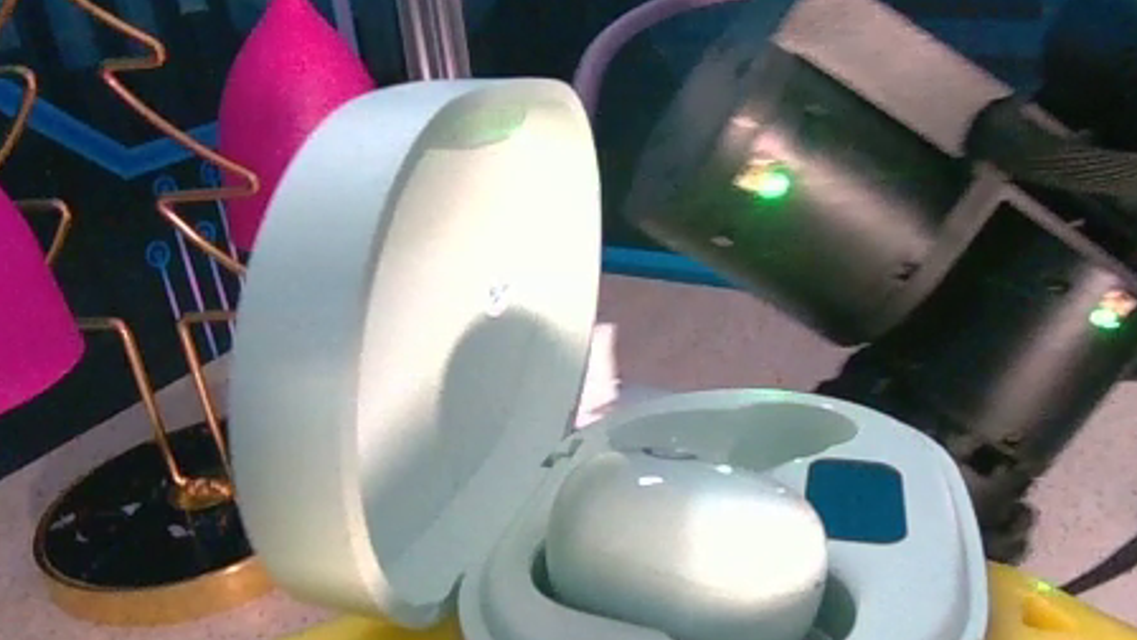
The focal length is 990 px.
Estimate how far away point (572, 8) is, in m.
0.788
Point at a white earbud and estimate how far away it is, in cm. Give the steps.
Position in the image: (704, 552)
Edges: (548, 519), (824, 588)
Size in pixels = √((824 - 548)² + (588 - 519)²) = 284 px
Actual size ≈ 2.0 cm
Depth = focal length × actual size / size in pixels = 990 × 2.0 / 284 = 7.0 cm
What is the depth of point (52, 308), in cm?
36.1
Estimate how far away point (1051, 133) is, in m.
0.200
